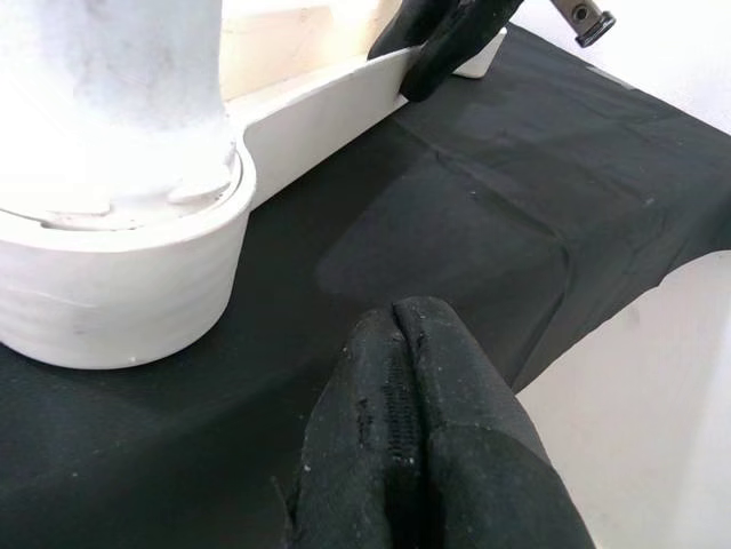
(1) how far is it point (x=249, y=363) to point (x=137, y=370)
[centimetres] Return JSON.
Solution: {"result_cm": 3.8}
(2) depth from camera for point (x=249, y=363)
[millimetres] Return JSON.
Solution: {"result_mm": 141}
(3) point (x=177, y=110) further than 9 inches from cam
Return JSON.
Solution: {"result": false}
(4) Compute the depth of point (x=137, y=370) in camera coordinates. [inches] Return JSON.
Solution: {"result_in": 4.2}
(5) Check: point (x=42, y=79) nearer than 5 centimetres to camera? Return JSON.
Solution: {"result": false}
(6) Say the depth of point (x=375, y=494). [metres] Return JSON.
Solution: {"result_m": 0.050}
